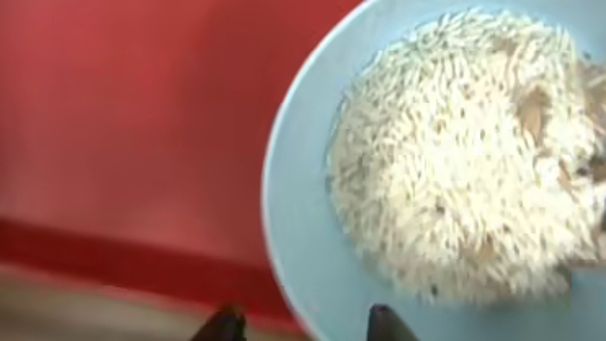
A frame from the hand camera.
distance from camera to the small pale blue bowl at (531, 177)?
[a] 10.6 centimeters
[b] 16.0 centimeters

b

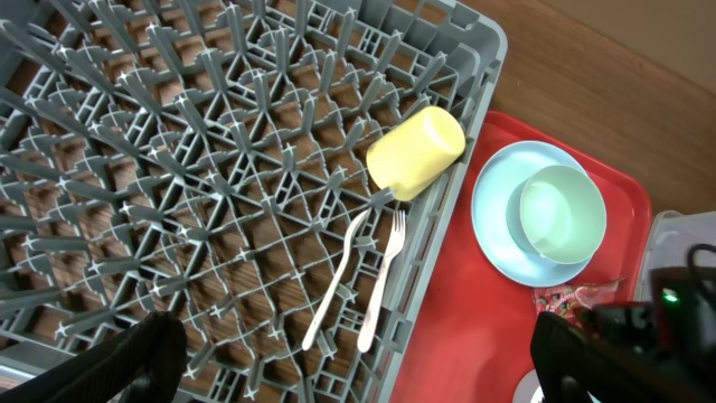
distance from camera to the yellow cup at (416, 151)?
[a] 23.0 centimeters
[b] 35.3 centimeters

b

